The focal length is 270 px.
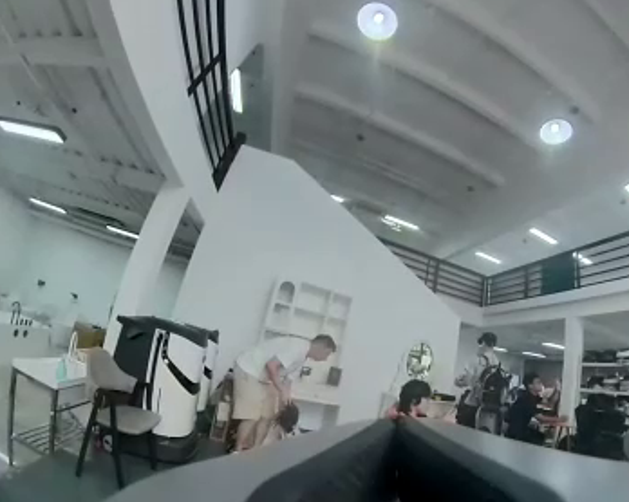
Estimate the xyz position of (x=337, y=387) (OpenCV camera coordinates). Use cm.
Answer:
(21.3, 162.8, 304.7)

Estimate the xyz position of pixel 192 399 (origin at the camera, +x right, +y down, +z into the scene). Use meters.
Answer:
(-1.030, 1.149, 2.026)

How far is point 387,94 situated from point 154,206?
4768mm

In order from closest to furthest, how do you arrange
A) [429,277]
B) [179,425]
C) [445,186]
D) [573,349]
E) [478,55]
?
1. [179,425]
2. [573,349]
3. [478,55]
4. [429,277]
5. [445,186]

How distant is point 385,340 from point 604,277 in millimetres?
3866

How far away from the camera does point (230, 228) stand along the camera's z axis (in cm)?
376.1

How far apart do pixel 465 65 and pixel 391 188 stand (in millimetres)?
3984

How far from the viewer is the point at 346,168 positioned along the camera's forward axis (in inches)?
295.02

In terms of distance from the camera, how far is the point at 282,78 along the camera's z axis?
15.621ft

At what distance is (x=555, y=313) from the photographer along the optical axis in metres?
3.443

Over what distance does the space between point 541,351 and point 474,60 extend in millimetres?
6728

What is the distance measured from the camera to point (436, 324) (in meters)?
3.734

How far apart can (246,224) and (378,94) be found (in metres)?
3.897

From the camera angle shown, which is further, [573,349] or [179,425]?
[573,349]

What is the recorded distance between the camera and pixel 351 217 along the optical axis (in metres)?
4.049

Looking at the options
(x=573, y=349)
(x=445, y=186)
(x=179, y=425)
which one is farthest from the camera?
(x=445, y=186)

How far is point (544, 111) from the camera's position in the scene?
3.891 metres

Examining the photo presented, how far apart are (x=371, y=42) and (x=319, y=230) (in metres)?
3.628

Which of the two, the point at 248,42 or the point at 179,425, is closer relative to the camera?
the point at 179,425

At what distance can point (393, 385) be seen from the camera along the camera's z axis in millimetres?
3321

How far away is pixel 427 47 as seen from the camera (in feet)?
13.289

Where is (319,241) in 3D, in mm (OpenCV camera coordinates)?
(58, -139, 3833)
